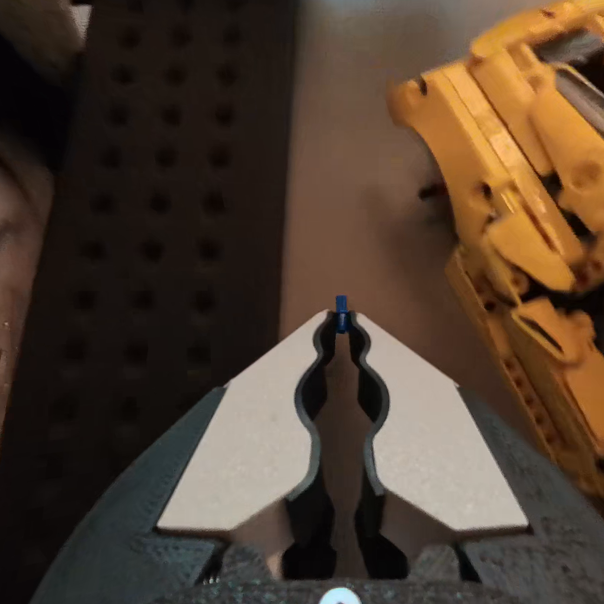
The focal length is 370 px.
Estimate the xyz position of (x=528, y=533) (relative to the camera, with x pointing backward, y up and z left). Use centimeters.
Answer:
(-5.4, -3.9, -3.8)

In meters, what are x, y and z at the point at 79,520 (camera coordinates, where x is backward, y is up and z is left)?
(-0.129, -0.077, 0.075)

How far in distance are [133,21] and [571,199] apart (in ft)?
0.691

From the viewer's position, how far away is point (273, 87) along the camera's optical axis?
0.196 metres

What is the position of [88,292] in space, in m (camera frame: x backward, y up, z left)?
(-0.161, 0.001, 0.082)

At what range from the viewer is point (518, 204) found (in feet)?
0.402

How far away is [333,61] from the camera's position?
21.7cm

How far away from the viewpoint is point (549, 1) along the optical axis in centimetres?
21.6

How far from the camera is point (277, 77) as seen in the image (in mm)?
199

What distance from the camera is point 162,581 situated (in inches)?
2.12

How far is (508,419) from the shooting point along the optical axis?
14.0cm

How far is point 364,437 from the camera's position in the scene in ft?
0.476

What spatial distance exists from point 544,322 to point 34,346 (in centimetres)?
18.4

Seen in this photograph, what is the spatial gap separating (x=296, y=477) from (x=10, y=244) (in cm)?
18.6

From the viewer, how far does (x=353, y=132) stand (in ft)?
0.656

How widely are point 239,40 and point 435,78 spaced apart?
0.102m
